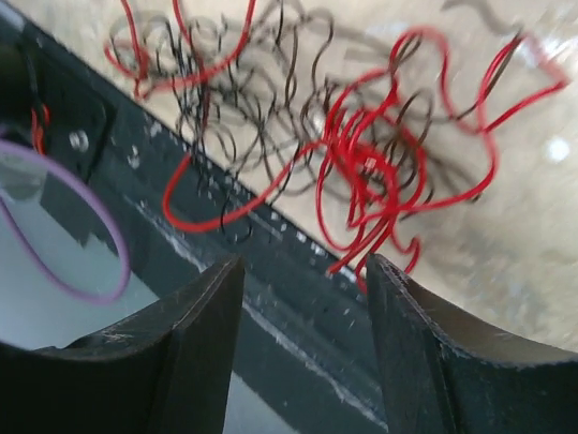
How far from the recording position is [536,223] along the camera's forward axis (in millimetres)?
192

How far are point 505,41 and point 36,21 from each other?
1.158 feet

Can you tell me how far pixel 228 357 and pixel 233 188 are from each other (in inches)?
6.44

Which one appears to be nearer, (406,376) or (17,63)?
(406,376)

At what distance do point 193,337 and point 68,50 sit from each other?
1.093ft

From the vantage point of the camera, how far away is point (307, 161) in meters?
0.25

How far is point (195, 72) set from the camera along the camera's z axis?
0.28m

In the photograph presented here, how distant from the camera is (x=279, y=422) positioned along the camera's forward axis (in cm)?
27.5

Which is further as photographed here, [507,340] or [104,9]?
[104,9]

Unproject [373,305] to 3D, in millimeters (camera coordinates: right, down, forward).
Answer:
(26, 28, 130)

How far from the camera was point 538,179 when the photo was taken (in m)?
0.19

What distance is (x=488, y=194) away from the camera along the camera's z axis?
0.20 meters

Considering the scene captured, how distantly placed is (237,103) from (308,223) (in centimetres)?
8.7

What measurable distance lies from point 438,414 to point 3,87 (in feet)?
1.19

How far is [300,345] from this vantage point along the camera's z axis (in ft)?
0.85

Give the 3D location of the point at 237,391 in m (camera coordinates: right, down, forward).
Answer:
(-0.035, 0.119, 0.288)

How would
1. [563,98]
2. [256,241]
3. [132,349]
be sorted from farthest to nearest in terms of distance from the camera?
[256,241] > [563,98] > [132,349]

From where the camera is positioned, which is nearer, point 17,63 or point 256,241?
point 256,241

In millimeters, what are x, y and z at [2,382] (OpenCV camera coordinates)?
(-26, 15, 38)

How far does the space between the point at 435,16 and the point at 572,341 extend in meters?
0.17

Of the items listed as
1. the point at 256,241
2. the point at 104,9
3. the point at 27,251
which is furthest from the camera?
the point at 27,251

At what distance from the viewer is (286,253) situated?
0.850 ft

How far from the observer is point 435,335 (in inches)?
2.93
